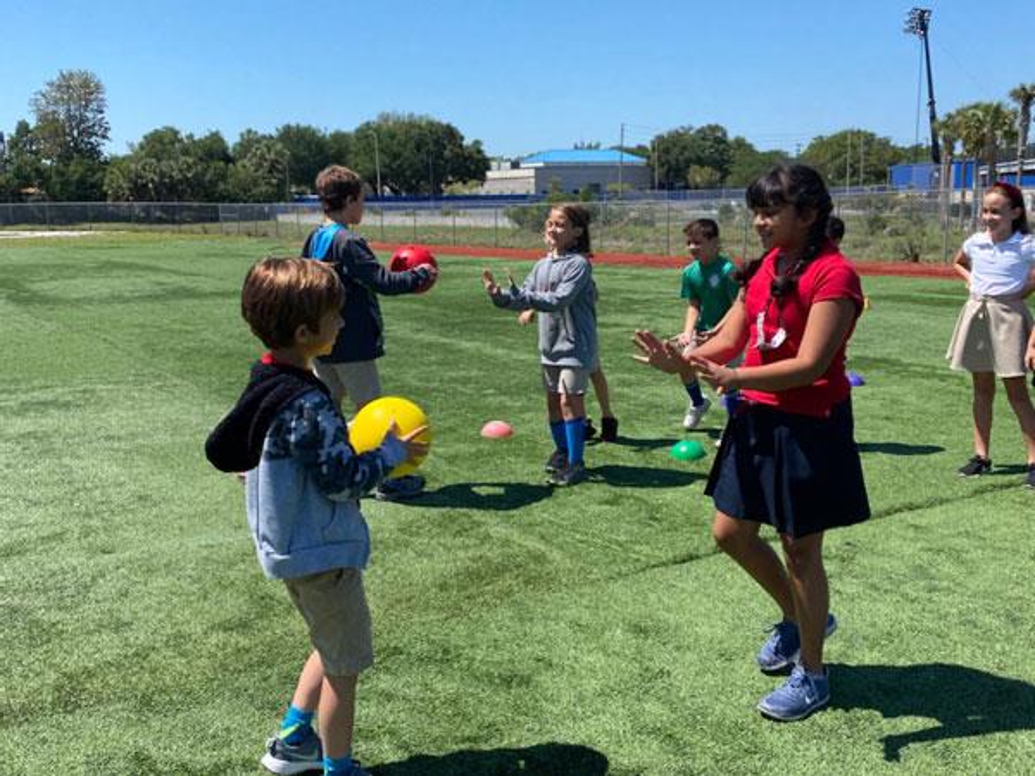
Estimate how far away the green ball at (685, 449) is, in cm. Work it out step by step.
Edge pixels: (670, 451), (705, 451)
Physical span ~ 27.5 cm
Apparent span = 705 - 670 = 35 px
Focal length ~ 940 px
Distance = focal length * physical span / apparent span = 940 * 27.5 / 35 = 738.6 cm
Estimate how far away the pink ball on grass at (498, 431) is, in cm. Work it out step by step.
Edge pixels: (480, 431), (513, 431)
Physical span ~ 28.0 cm
Apparent span = 513 - 480 = 33 px
Distance = focal length * physical span / apparent span = 940 * 28.0 / 33 = 797.6 cm
